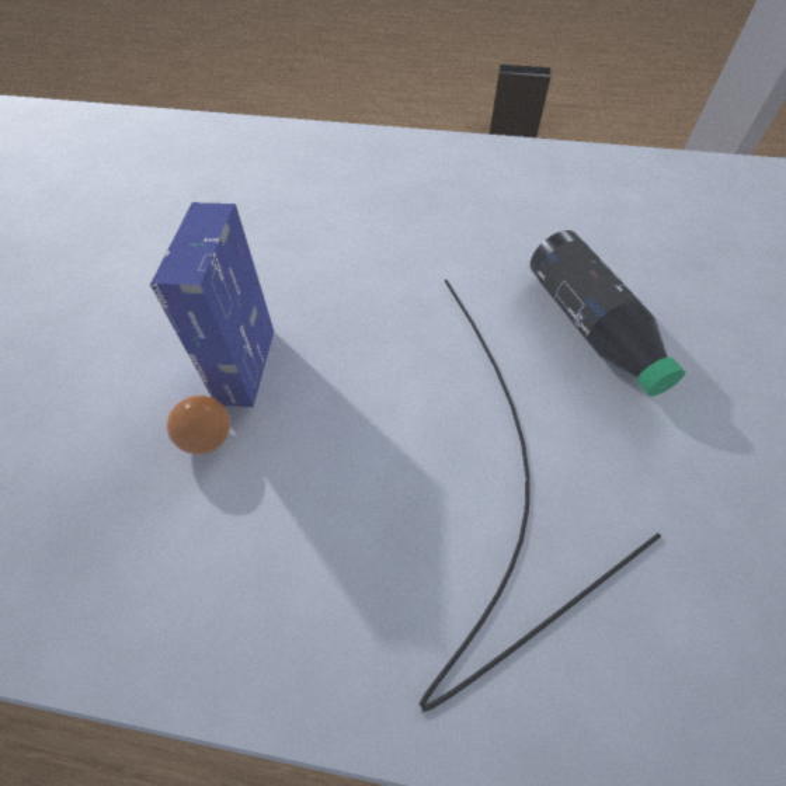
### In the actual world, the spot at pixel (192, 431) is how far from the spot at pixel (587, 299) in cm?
32 cm

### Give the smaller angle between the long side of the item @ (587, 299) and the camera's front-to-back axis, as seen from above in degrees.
20 deg

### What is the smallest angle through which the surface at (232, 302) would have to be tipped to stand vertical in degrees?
0 deg

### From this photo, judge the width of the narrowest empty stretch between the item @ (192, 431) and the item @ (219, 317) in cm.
1 cm

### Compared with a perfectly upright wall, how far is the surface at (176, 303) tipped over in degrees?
0 deg

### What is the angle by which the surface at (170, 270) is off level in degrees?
0 deg

